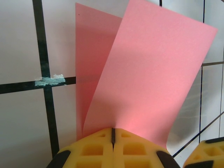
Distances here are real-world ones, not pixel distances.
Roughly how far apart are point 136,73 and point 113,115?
0.033m

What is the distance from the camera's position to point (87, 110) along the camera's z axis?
0.275ft

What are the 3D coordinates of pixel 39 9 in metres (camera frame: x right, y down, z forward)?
(-0.033, -0.035, 0.064)

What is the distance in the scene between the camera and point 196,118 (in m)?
0.192

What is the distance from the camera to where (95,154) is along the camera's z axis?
73 mm

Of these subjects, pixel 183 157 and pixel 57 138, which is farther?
pixel 183 157

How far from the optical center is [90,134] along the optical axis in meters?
0.086

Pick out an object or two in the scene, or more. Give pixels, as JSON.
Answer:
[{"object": "paper", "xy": [147, 77]}]

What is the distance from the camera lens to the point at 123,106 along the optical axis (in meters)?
0.098

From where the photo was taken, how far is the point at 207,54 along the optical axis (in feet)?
0.647

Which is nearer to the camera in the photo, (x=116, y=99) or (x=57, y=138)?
(x=57, y=138)

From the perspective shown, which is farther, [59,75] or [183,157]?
[183,157]

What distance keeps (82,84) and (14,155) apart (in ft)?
0.150

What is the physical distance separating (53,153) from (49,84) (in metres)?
0.037

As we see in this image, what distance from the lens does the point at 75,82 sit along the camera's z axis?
0.077 meters

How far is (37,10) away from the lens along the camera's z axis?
63 mm

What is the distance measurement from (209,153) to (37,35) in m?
0.155

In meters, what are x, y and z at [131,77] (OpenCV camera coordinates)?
(0.014, -0.005, 0.095)
